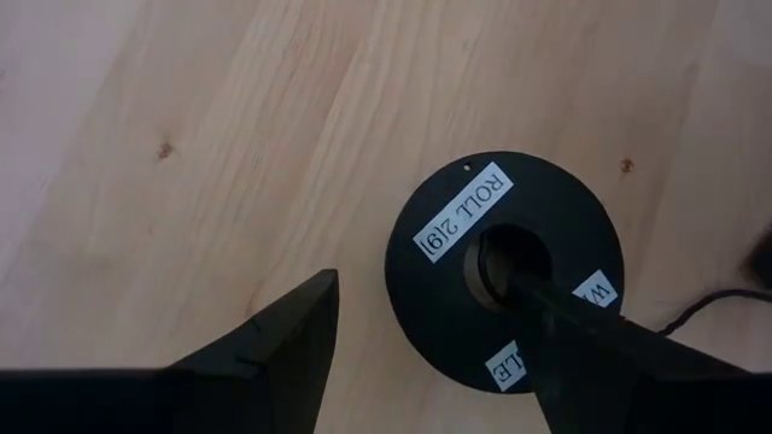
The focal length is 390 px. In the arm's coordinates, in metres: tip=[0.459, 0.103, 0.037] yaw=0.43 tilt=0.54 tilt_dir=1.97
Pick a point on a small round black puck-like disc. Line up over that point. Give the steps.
Small round black puck-like disc: pixel (497, 188)
Where the gripper would land: (424, 289)
Error right in the picture: about 0.021 m
Error up in the picture: about 0.028 m
Picture right, in the arm's axes = (cos(yaw), sin(yaw)) = (cos(0.43), sin(0.43)) = (0.909, 0.417)
Picture up, in the arm's axes = (-sin(yaw), cos(yaw)) = (-0.417, 0.909)
Move = error right * picture right + error up * picture up = 0.021 * (0.909, 0.417) + 0.028 * (-0.417, 0.909) = (0.007, 0.034) m
Target = tip + move = (0.459, 0.103) + (0.007, 0.034) = (0.466, 0.137) m
Distance to move = sqrt(0.007^2 + 0.034^2) = 0.035 m
Already lined up (within 0.02 m)? 0.035 >= 0.02, so no
